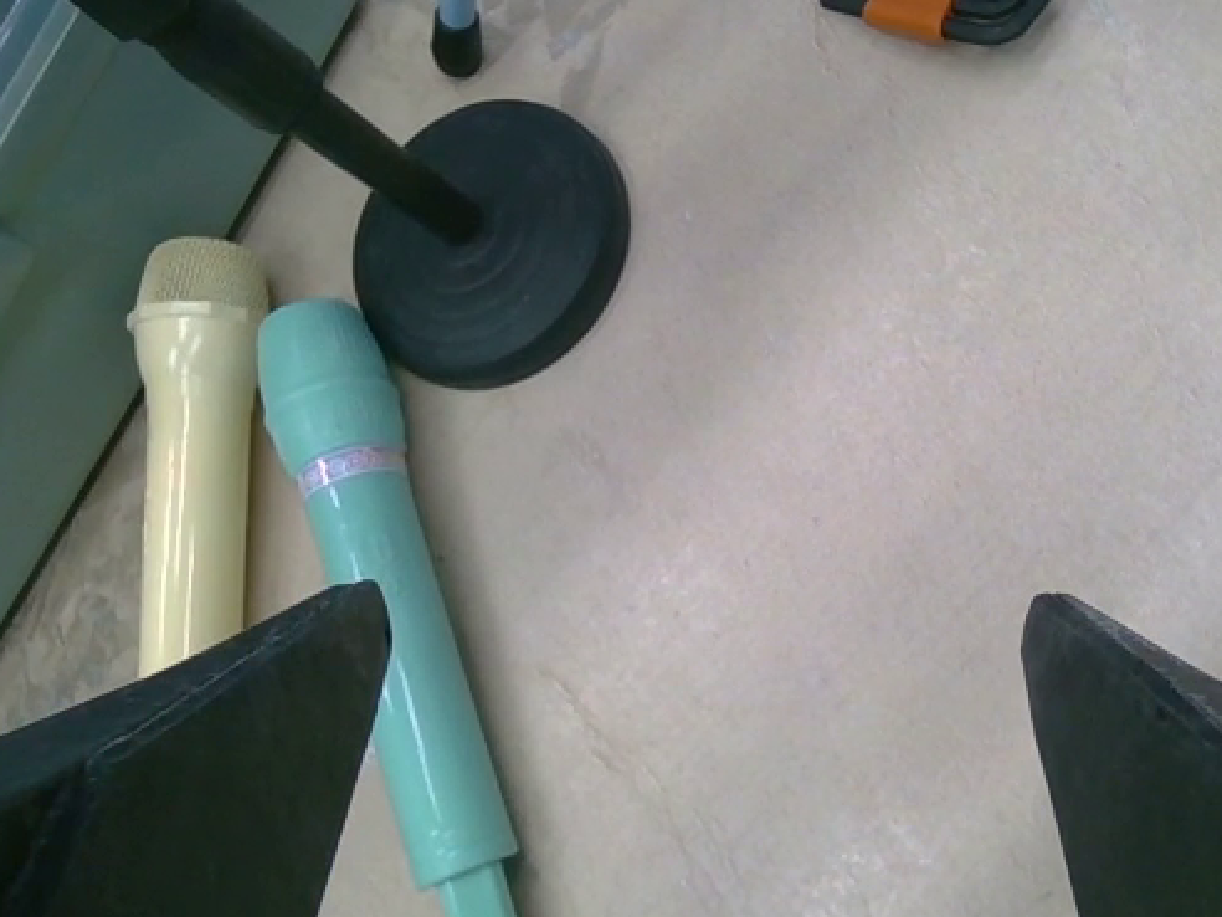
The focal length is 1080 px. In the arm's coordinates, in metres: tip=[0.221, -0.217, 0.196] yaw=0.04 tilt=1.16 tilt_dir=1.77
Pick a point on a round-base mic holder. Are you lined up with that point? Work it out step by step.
Round-base mic holder: pixel (483, 304)
Spot straight below the gripper: (939, 685)
Gap right in the picture ≈ -0.151 m
Gap up in the picture ≈ 0.130 m
Picture right, in the arm's axes = (cos(yaw), sin(yaw)) = (cos(0.04), sin(0.04)) = (0.999, 0.040)
Picture up, in the arm's axes = (-sin(yaw), cos(yaw)) = (-0.040, 0.999)
Move = gap right × picture right + gap up × picture up = -0.151 × (0.999, 0.040) + 0.130 × (-0.040, 0.999) = (-0.156, 0.124) m
Goal = tip + move = (0.221, -0.217) + (-0.156, 0.124) = (0.065, -0.093) m
Length of the move = √((-0.156)² + 0.124²) = 0.199 m
Lined up (within 0.02 m)? 0.199 ≥ 0.02, so no
